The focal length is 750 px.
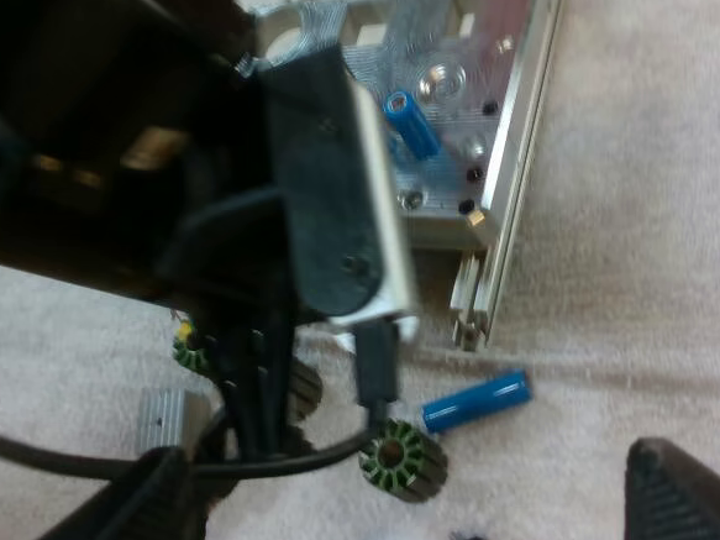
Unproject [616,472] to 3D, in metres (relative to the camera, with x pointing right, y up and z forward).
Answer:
(0.138, -0.109, 0.404)

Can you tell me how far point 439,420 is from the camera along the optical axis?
0.446 meters

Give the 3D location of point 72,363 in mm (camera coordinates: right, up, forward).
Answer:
(-234, -76, 616)

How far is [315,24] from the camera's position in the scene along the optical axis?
1.870 ft

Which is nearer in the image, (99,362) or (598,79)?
(598,79)

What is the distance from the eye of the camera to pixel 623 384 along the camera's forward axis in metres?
0.422

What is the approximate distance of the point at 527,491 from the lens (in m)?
0.421

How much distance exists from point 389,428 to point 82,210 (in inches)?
10.34

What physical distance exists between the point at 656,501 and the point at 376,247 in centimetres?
11.6

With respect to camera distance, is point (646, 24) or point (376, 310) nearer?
point (376, 310)

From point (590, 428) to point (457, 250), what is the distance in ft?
0.484

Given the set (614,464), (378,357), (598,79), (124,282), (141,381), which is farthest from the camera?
(141,381)

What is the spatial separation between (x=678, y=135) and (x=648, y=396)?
167 mm

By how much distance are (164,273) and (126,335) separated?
394 mm

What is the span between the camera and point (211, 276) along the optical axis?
244 millimetres

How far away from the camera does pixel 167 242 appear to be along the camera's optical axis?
0.753 ft

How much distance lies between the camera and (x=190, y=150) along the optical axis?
218mm

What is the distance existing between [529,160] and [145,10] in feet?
1.185

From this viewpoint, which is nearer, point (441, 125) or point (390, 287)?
point (390, 287)

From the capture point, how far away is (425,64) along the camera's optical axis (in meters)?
0.505

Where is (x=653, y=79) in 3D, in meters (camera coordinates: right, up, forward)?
(0.191, 0.123, 0.492)

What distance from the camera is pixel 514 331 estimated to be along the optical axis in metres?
0.463

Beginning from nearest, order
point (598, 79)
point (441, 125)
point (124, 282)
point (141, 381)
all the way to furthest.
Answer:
point (124, 282)
point (441, 125)
point (598, 79)
point (141, 381)
